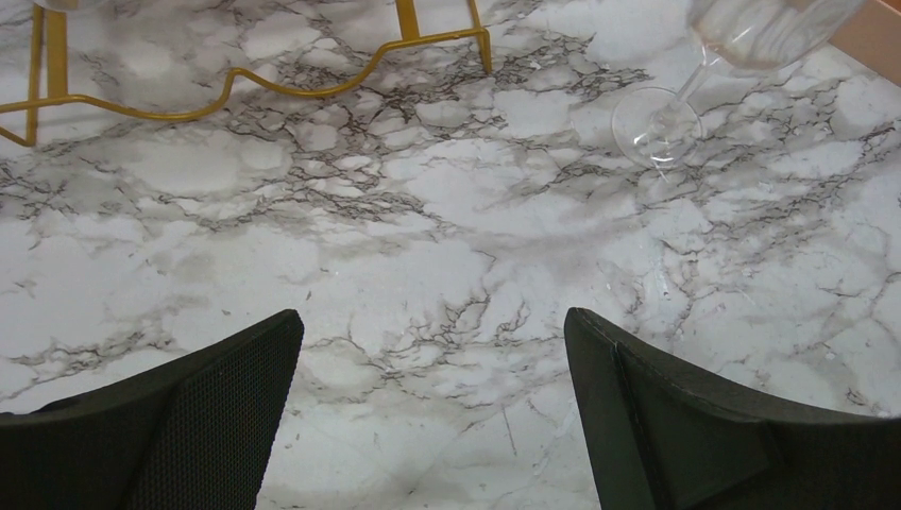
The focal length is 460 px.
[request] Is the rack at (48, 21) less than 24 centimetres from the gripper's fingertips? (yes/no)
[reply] No.
